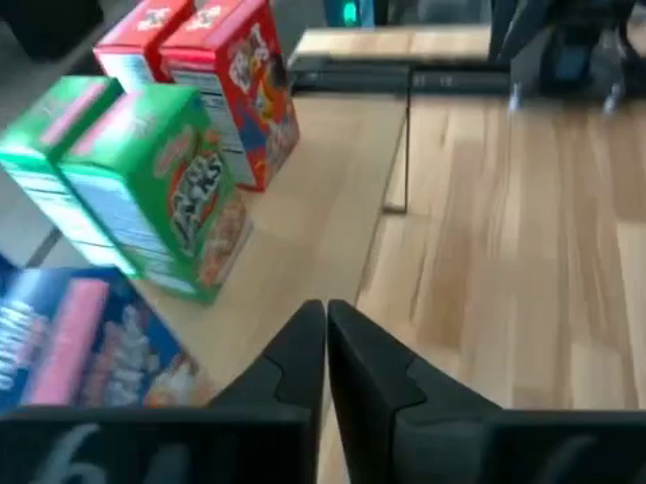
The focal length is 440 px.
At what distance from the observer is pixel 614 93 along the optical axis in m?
0.55

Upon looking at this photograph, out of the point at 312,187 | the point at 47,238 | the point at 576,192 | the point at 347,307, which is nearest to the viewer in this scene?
the point at 347,307

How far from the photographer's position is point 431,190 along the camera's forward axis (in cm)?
51.9

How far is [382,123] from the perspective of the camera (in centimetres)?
37.6

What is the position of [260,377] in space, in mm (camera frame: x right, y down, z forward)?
(-10, 20, 65)

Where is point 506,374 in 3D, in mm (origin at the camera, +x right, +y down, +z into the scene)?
(155, 113, 380)

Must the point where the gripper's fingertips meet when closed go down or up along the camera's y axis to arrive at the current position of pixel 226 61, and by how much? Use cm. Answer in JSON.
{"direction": "up", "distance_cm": 13.0}

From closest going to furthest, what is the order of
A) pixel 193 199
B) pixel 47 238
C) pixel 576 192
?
pixel 193 199 < pixel 576 192 < pixel 47 238

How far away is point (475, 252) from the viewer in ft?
1.51

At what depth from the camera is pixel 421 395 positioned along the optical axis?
0.06 metres

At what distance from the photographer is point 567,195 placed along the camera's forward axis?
0.49m

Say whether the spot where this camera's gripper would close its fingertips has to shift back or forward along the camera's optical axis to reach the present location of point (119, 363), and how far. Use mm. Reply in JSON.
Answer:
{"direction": "forward", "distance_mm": 51}

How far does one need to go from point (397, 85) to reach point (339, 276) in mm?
441

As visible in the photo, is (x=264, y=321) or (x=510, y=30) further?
(x=510, y=30)

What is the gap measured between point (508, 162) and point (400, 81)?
20.5 cm

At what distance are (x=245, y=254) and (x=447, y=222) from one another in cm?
26.3

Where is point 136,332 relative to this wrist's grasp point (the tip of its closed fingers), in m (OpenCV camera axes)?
(-0.077, 0.017, 0.061)

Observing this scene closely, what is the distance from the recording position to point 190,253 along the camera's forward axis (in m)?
0.25

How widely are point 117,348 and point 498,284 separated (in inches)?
14.49

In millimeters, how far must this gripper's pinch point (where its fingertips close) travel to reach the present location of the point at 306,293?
174

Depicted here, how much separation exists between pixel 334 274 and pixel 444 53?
0.51m

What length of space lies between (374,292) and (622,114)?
38.3cm

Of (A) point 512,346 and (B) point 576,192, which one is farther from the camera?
(B) point 576,192

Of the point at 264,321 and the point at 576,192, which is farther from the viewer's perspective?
the point at 576,192

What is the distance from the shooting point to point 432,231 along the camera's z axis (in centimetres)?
48.3

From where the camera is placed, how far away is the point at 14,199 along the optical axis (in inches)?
78.59

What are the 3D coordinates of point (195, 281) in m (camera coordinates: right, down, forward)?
(-0.079, 0.024, 0.263)
